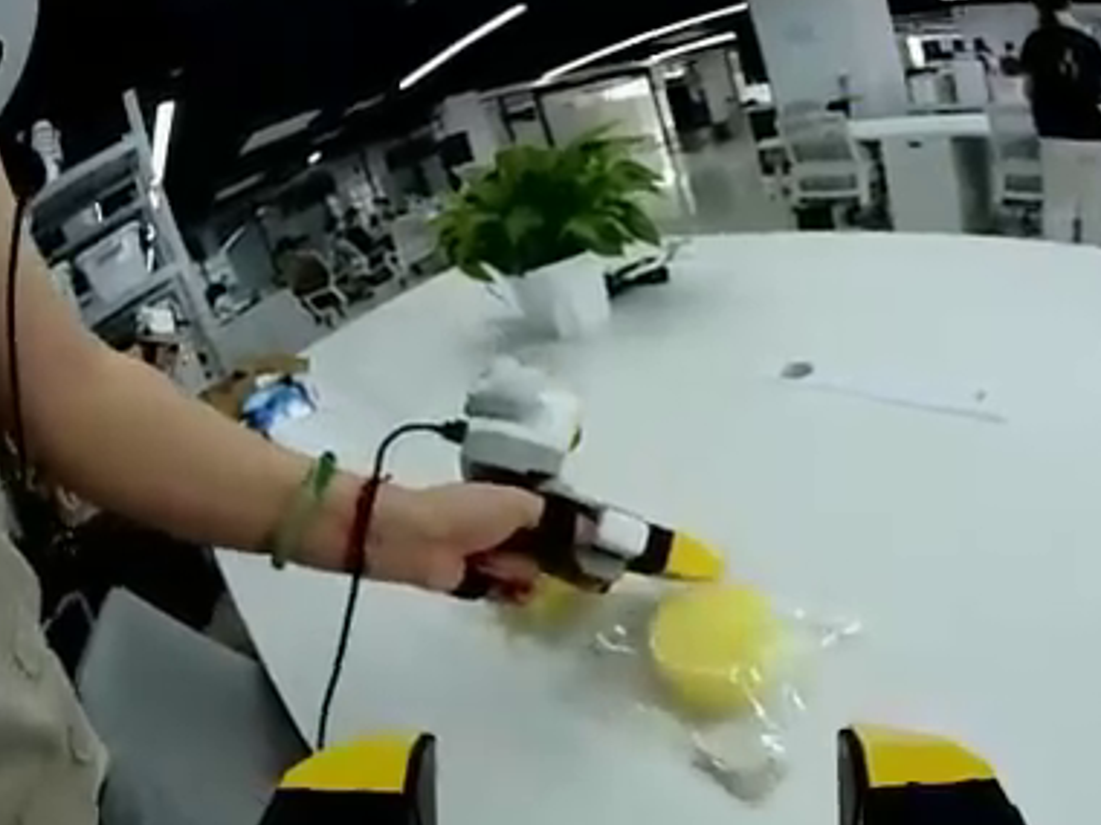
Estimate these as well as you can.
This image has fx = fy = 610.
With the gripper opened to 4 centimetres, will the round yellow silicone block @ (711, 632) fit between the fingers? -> No
